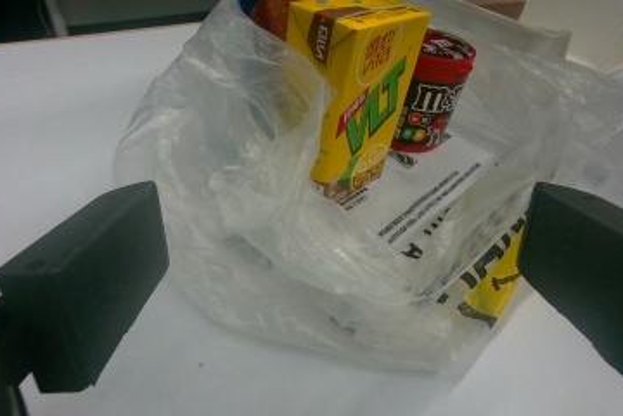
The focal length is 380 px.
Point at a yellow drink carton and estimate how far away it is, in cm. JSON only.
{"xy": [362, 96], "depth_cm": 18.8}
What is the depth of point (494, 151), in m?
0.307
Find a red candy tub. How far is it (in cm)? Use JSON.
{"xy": [430, 92], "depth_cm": 25.4}
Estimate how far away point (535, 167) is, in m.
0.212
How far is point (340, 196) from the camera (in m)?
0.230
